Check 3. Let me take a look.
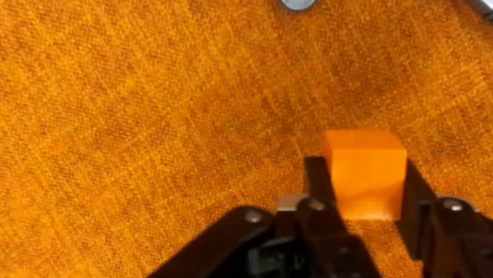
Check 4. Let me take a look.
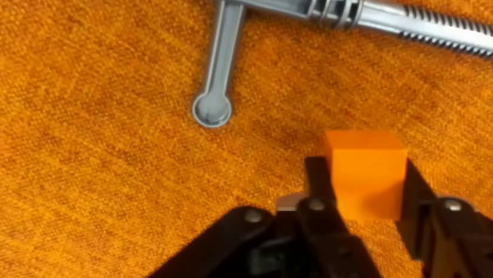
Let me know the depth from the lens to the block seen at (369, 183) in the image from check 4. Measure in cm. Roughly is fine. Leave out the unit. 15
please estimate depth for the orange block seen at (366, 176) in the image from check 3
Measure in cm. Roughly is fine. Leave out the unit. 15
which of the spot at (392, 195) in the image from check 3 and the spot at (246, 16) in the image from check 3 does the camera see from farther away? spot at (246, 16) in the image from check 3
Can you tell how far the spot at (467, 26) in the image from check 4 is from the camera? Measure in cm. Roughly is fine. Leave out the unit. 16
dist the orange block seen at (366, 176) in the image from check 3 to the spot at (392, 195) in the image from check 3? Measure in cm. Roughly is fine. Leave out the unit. 1
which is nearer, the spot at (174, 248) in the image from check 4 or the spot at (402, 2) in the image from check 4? spot at (402, 2) in the image from check 4
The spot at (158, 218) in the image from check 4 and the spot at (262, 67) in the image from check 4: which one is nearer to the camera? spot at (262, 67) in the image from check 4
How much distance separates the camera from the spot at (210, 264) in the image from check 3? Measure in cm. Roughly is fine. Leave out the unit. 10
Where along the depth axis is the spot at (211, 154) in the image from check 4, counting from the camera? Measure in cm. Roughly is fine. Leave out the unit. 19
